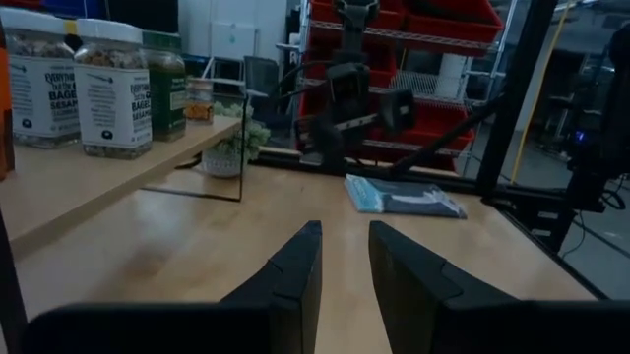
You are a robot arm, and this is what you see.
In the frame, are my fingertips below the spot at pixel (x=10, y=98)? yes
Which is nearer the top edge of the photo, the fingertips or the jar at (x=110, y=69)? the jar at (x=110, y=69)
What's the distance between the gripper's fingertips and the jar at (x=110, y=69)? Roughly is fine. 24 centimetres
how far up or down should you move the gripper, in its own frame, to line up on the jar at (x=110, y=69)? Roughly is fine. 5 centimetres up
